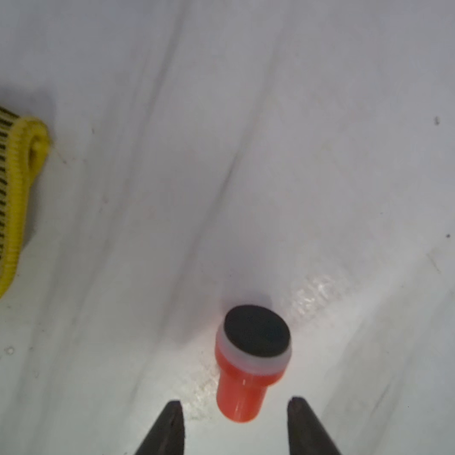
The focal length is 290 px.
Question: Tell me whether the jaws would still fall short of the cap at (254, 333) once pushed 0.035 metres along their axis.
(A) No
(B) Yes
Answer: A

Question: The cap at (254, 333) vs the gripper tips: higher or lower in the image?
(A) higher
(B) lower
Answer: A

